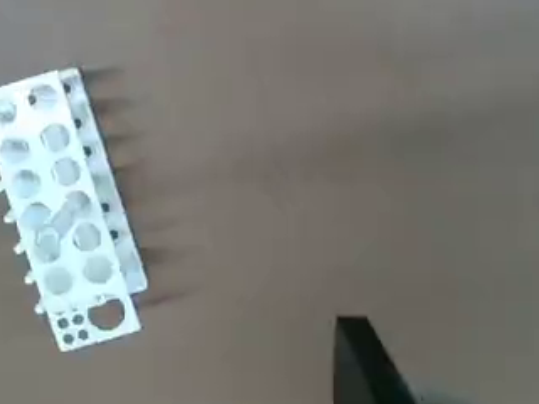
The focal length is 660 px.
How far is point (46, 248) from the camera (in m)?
0.530
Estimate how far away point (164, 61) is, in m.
0.603
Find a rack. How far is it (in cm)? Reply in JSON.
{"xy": [58, 204], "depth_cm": 52.5}
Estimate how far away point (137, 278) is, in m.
0.613
